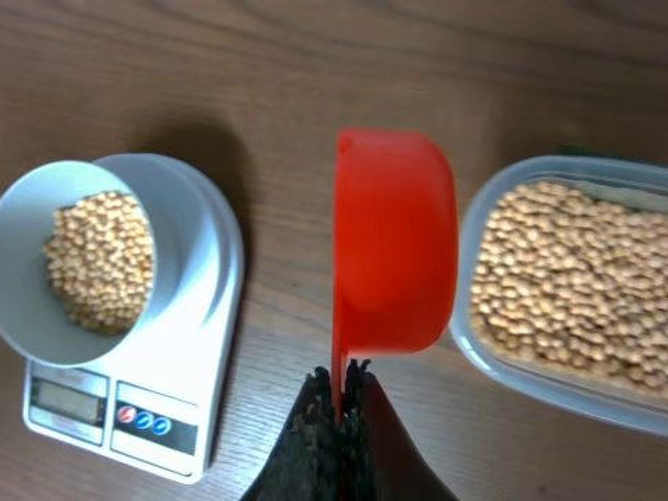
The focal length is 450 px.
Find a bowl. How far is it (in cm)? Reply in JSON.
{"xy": [22, 306], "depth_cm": 28.3}
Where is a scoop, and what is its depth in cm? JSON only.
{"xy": [394, 185], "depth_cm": 9.5}
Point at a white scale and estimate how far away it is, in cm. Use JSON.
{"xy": [128, 405], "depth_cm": 32.1}
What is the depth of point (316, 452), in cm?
6.6
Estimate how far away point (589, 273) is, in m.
0.237
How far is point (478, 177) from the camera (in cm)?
29.3
